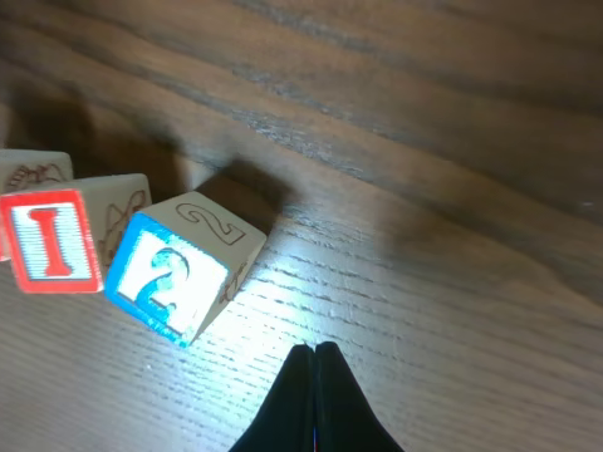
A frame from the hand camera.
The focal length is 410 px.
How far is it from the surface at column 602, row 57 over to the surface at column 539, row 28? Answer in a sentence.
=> They're about 1.7 cm apart.
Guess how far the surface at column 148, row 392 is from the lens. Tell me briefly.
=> Approximately 16.1 cm.
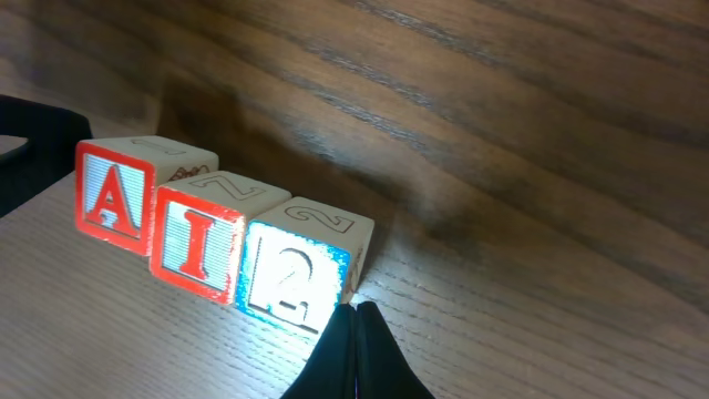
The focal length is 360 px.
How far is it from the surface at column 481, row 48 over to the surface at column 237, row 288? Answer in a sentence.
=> They're about 9.6 cm apart.
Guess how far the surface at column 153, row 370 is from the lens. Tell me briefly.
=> Approximately 16.2 cm.
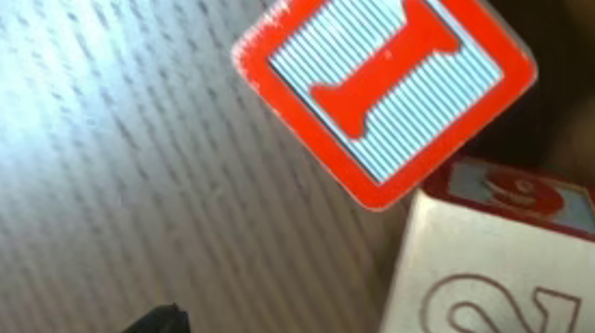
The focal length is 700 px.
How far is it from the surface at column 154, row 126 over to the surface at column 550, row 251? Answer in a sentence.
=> They're about 7.6 cm apart.
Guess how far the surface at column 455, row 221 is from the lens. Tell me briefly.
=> Approximately 9.2 cm.
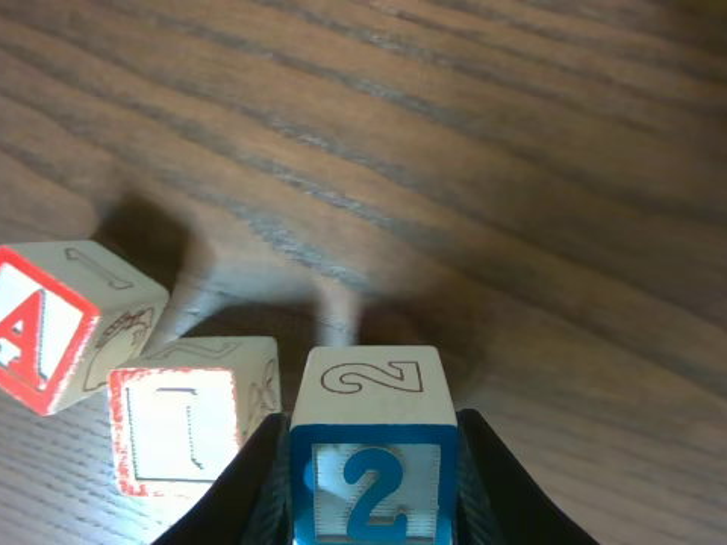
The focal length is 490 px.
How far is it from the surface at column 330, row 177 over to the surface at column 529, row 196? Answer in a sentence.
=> They're about 5.0 cm apart.
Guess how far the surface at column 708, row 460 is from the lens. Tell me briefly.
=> Approximately 12.2 cm.
